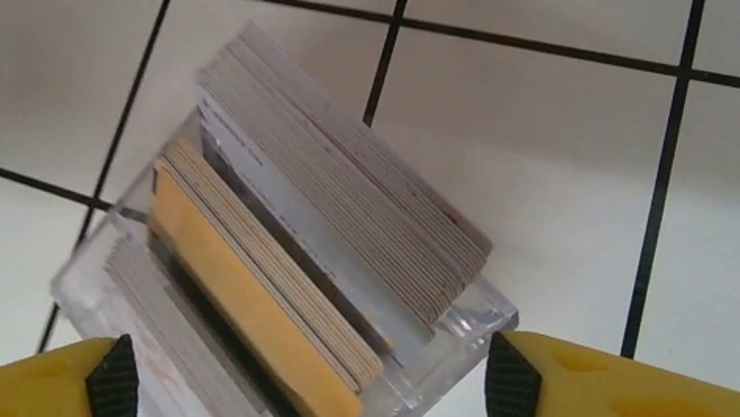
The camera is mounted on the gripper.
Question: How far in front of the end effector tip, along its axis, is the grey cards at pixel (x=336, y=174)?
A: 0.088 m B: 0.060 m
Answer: B

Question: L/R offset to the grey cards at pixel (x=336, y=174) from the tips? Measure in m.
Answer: right 0.007 m

